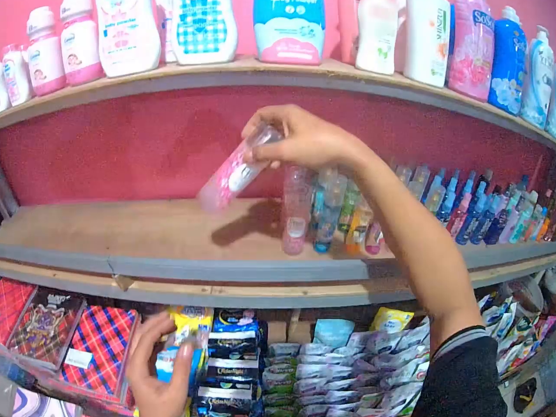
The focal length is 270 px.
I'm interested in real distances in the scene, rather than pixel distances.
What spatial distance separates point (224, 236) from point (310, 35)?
0.432 m

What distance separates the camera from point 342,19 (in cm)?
34.2

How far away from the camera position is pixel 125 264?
0.421m

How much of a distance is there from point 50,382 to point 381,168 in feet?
3.046

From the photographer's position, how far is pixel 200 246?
537 mm

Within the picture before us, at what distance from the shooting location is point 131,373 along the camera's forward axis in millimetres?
223

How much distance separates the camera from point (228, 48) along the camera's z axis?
0.991 feet

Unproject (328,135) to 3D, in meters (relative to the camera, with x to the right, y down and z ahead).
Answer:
(0.055, -0.077, 0.273)

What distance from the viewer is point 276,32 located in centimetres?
27.7

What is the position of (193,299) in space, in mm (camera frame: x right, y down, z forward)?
(-150, 168, 448)

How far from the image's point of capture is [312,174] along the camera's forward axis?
53.6cm

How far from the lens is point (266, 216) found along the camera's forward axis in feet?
2.082

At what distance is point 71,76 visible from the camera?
0.895 ft

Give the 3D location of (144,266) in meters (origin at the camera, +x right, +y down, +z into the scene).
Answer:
(-0.236, 0.104, 0.424)

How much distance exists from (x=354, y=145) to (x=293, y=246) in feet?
0.936

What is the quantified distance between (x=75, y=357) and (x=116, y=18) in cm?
73.4

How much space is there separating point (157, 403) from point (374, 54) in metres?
0.520

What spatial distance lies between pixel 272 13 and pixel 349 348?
0.792m
